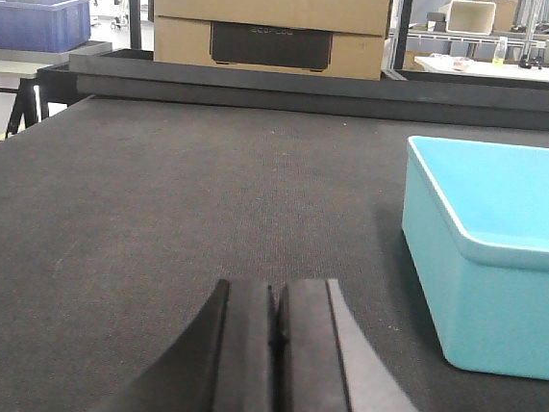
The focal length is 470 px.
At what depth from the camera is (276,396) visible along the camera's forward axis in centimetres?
7.5

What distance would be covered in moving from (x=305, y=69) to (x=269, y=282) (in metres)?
0.671

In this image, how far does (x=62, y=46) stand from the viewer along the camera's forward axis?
1.401 meters

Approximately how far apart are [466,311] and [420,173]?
0.150 m

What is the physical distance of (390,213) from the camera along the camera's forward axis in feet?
1.835

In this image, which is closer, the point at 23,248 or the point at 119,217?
the point at 23,248

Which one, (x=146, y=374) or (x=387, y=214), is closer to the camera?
(x=146, y=374)

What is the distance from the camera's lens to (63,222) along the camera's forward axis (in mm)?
477

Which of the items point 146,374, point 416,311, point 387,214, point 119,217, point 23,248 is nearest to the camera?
point 146,374

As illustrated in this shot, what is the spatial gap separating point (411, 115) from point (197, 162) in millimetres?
521

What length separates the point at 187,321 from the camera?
358mm

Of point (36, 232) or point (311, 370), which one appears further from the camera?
point (36, 232)

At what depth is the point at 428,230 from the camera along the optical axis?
15.54 inches

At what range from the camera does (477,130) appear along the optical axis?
964 mm

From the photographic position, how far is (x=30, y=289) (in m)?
0.377

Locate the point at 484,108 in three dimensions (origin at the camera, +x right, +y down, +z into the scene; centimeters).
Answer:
(43.4, -20.3, 98.7)

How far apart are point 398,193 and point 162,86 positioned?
562 millimetres

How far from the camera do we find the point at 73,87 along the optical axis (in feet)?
4.114

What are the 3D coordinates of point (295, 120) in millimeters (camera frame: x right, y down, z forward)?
(41, -164, 909)

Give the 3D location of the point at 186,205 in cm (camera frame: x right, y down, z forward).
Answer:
(-9.9, -0.1, 53.4)

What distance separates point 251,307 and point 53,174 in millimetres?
568

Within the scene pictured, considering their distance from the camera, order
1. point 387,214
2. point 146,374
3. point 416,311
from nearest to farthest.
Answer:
point 146,374
point 416,311
point 387,214

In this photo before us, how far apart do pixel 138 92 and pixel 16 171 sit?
416 millimetres
